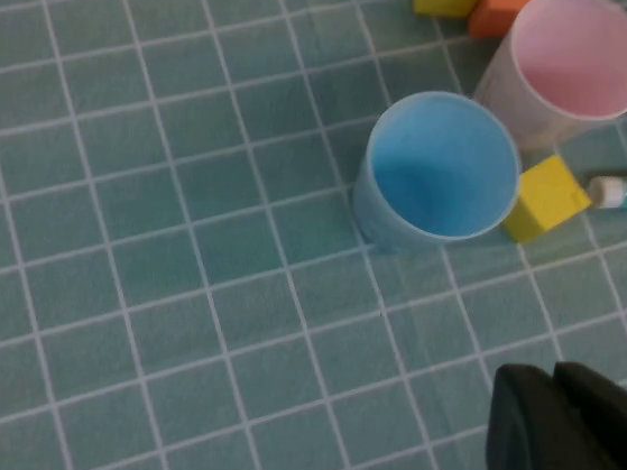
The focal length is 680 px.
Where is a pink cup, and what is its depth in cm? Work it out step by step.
Pixel: (571, 63)
Opposite edges: (517, 16), (608, 123)
Size in pixels = sqrt((608 - 517)^2 + (123 - 16)^2) = 140 px
Actual size ≈ 7.6 cm
Depth = focal length * actual size / size in pixels = 680 * 7.6 / 140 = 36.9 cm
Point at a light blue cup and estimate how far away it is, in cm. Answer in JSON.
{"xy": [440, 168], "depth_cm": 40.1}
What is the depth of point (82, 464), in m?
0.362
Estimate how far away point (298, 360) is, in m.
0.387
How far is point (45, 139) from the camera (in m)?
0.405
